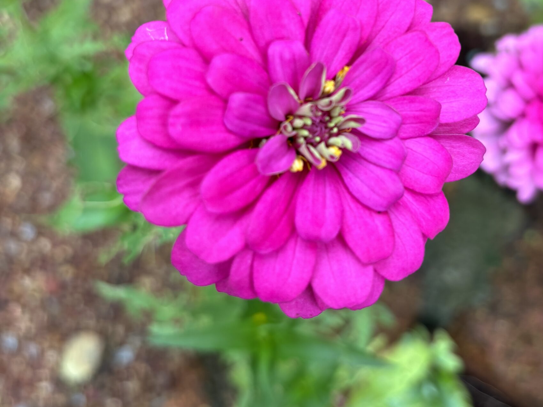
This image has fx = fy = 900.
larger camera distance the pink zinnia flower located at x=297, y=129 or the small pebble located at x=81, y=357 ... the small pebble
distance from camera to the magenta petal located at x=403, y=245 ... 19.0 centimetres
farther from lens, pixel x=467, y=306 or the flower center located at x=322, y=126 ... pixel x=467, y=306
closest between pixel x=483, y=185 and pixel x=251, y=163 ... pixel x=251, y=163
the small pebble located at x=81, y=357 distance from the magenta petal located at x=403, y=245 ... 22.9 centimetres
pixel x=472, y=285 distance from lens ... 39.9 centimetres
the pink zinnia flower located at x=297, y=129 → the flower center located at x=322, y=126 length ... 0.7 centimetres
